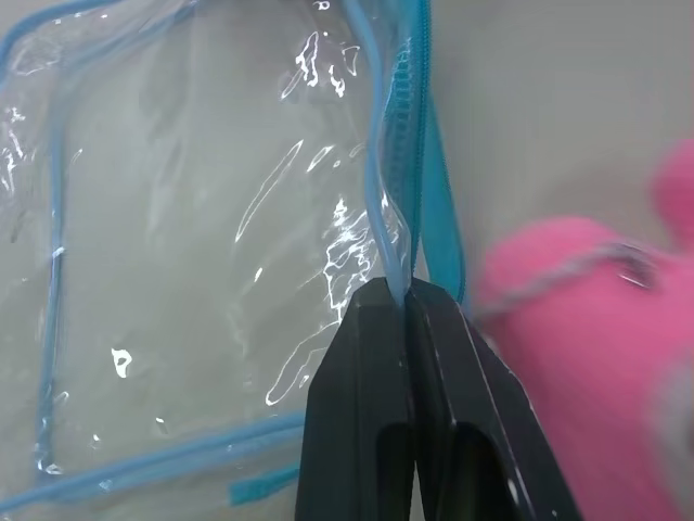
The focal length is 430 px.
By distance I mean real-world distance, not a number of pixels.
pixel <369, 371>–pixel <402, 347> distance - 7 mm
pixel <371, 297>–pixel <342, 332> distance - 9 mm
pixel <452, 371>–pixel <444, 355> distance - 3 mm
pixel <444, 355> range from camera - 66 mm
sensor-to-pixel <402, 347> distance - 68 mm
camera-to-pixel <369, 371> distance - 64 mm
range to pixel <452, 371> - 64 mm
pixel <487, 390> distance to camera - 62 mm
